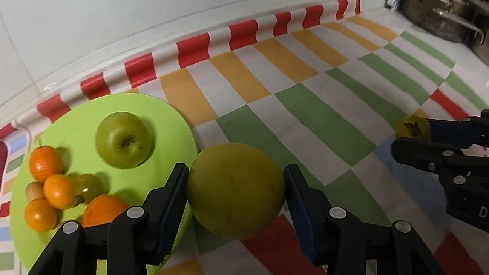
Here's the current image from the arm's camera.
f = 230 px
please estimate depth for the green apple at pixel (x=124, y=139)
16.8 cm
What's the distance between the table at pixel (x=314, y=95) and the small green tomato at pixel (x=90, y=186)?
23.6 cm
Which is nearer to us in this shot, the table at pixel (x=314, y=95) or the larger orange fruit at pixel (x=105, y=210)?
the larger orange fruit
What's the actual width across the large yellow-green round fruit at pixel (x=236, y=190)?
4.5 cm
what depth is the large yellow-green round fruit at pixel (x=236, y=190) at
9.0 cm
